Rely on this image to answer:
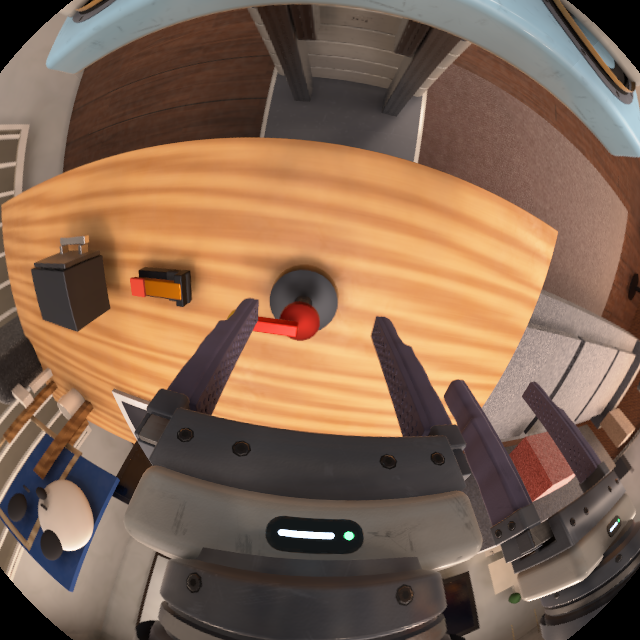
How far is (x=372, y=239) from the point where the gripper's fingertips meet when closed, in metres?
0.204

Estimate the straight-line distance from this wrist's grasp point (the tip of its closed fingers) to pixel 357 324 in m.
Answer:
0.222

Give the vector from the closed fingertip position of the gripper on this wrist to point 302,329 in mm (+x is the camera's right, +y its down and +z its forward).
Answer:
(-18, 12, 114)

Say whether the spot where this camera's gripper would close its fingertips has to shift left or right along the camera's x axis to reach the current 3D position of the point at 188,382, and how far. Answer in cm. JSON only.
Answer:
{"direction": "left", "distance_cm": 4.7}

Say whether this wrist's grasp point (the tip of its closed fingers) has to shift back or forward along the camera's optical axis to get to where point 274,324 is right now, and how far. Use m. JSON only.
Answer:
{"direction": "forward", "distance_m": 0.092}

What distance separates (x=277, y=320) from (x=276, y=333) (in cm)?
1.4

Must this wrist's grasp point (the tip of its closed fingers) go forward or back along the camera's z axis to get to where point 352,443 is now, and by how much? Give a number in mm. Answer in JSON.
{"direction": "back", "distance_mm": 110}

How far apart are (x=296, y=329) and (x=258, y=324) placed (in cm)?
4.2

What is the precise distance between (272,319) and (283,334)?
0.81 inches

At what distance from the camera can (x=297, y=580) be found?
2.0cm

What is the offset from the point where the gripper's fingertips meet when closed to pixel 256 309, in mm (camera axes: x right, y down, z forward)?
(-39, -6, -13)

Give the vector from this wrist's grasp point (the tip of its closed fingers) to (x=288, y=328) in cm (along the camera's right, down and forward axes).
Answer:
(-3.2, 1.0, 9.3)

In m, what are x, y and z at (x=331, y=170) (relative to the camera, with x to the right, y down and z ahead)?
(0.015, -0.198, 0.281)

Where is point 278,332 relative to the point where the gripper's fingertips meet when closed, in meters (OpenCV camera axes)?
(-0.043, 0.015, 0.096)

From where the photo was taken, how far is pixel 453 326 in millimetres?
380

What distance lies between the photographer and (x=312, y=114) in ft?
2.018

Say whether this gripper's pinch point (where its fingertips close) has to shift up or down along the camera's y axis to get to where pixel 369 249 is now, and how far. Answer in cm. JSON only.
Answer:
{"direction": "up", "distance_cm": 9.8}

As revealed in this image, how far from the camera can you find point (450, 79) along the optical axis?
621mm

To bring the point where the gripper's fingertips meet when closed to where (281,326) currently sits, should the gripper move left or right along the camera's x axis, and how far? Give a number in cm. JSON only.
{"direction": "left", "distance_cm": 3.9}

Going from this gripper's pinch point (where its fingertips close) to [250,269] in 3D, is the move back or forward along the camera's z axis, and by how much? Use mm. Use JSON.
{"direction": "forward", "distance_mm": 176}
